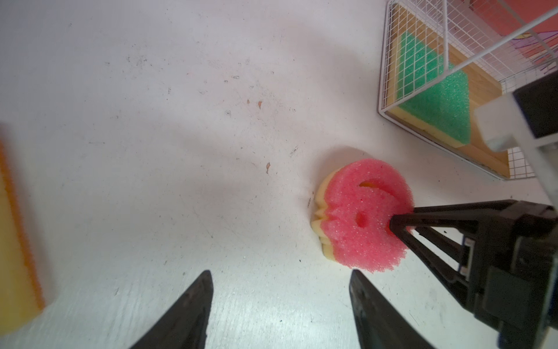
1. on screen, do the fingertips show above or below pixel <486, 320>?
above
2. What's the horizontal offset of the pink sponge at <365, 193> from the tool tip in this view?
8.3 centimetres to the right
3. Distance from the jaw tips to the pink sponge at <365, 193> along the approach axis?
9.8 centimetres
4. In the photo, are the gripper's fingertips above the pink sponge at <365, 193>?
no
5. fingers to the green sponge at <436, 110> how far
29.5 centimetres
